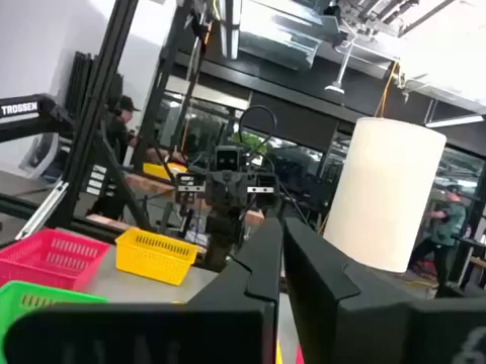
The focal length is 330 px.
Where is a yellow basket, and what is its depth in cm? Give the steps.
Location: (156, 257)
Edges: (117, 245), (189, 265)
Span in pixels = √((189 − 117)² + (265 − 245)²) = 75 px
Real span ≈ 13.9 cm
Distance = focal length × real span / span in pixels = 330 × 13.9 / 75 = 61.2 cm
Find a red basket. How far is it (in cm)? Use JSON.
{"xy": [53, 259], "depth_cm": 55.1}
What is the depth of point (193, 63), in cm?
322.7
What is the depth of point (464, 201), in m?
3.797
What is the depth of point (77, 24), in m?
3.057
